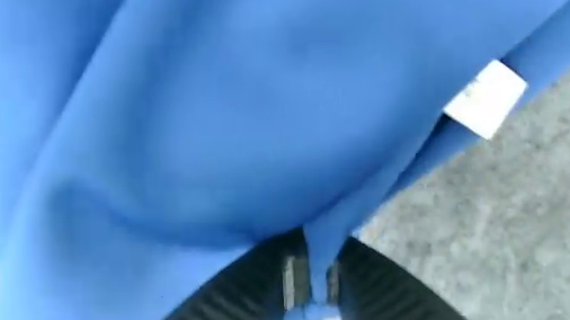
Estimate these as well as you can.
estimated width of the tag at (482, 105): 1.6 cm
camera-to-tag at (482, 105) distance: 12.0 cm
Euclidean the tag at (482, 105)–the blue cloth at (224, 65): 6.2 cm
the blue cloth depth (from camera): 12.3 cm
